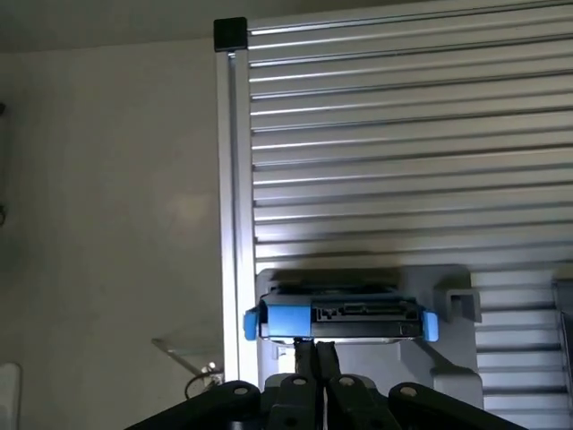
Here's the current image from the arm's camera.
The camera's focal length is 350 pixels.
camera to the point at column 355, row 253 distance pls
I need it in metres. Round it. 0.37 m
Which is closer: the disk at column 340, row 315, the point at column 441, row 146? the disk at column 340, row 315
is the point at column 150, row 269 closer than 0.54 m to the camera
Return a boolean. false
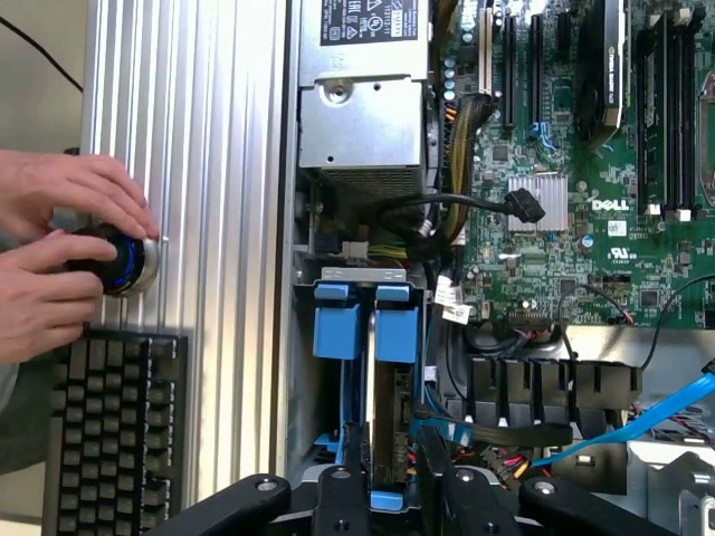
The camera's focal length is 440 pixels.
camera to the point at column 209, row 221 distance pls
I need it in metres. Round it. 0.42 m
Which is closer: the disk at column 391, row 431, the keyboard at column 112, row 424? the disk
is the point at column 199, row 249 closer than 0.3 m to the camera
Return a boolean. false
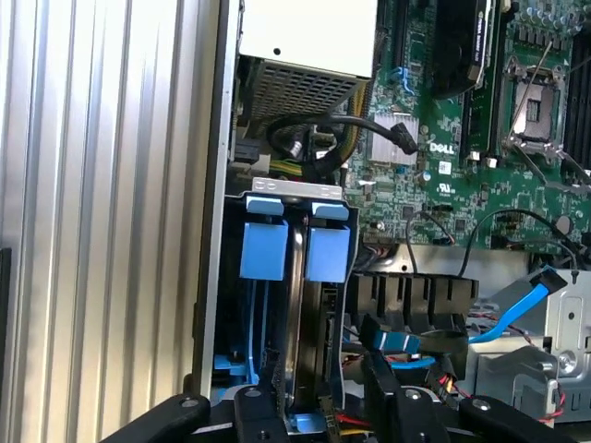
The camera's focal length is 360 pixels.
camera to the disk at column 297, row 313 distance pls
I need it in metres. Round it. 0.18 m
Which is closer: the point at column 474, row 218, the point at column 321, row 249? the point at column 321, row 249
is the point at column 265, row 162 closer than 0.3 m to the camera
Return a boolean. true
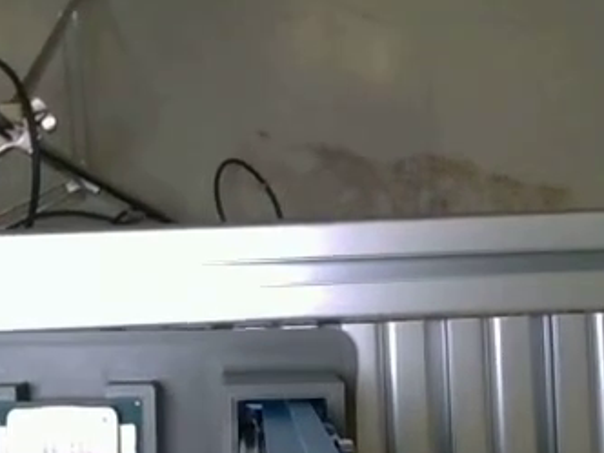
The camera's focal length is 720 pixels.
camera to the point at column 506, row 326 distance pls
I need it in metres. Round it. 0.27 m
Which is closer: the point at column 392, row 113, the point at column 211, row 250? the point at column 211, row 250
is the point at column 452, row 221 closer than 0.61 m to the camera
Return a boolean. true
